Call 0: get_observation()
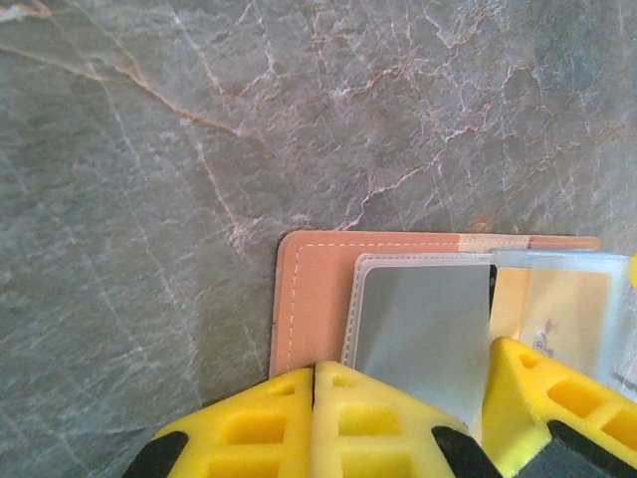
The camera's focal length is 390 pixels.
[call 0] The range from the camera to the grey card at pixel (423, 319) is 11.5 centimeters.
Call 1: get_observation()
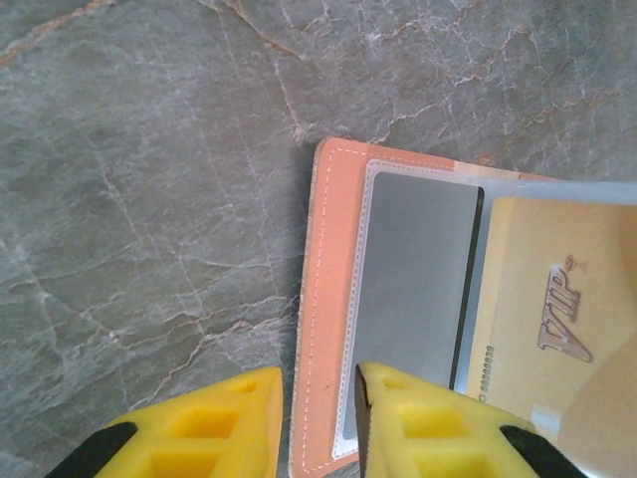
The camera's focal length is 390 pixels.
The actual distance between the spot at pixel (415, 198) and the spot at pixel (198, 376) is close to 8.6 centimeters.
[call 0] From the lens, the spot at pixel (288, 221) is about 8.7 centimeters away.
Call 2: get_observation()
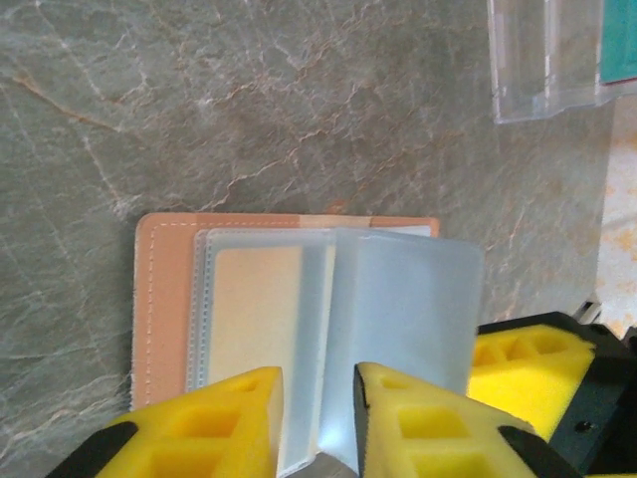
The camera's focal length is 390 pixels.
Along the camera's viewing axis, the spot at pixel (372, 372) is 8.4 centimeters out.
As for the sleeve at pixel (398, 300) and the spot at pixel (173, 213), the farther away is the sleeve at pixel (398, 300).
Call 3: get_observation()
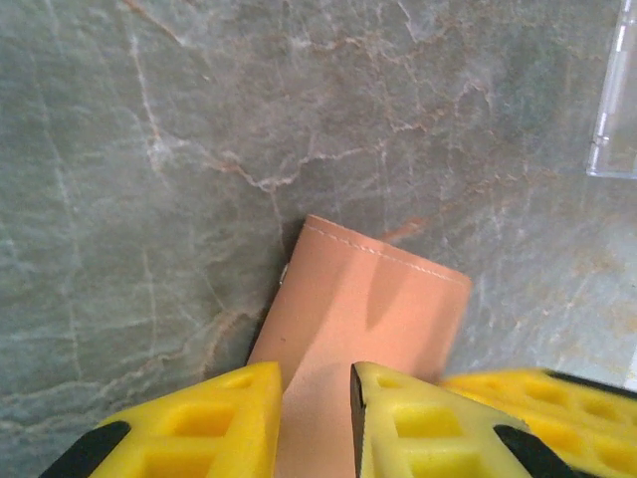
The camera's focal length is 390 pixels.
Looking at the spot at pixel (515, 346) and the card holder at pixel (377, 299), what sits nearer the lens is the card holder at pixel (377, 299).
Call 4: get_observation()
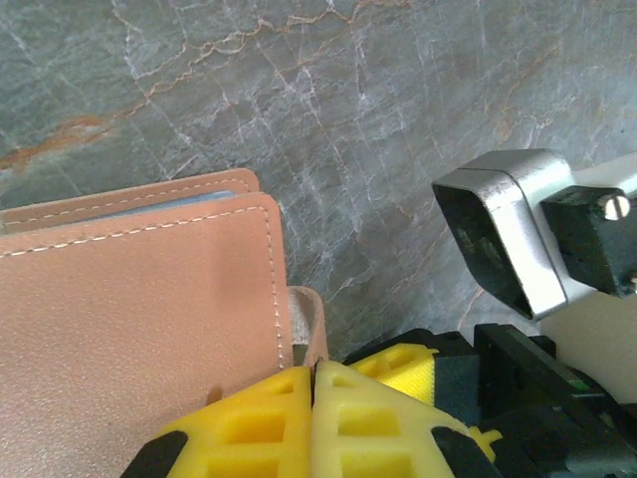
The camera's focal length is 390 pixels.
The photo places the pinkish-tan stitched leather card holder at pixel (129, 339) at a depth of 7.6 centimeters.
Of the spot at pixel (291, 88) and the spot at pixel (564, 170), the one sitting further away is the spot at pixel (291, 88).
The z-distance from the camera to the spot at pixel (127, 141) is 9.2 centimeters.
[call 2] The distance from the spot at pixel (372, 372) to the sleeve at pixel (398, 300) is 5.7 centimeters.
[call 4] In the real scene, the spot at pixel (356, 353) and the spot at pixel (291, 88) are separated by 10.7 centimeters, point to point.
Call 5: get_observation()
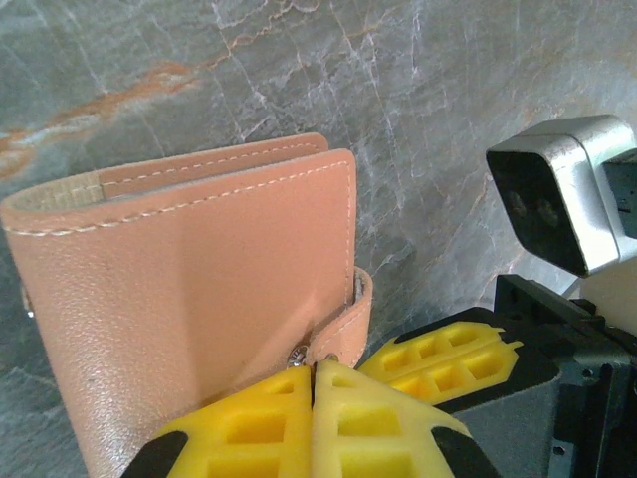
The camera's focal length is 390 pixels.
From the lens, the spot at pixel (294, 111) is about 10.4 centimeters away.
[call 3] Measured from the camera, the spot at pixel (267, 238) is 9.5 centimeters away.
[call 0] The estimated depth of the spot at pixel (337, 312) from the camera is 9.7 centimeters.
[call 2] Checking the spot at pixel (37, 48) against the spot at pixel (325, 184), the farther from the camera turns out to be the spot at pixel (325, 184).
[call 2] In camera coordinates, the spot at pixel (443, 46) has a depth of 20.5 centimeters.
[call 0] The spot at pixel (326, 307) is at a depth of 9.5 centimeters.
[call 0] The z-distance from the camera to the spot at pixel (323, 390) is 7.6 centimeters.
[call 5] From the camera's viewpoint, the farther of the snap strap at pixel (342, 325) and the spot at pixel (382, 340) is the spot at pixel (382, 340).
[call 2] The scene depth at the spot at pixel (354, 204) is 17.2 centimeters.
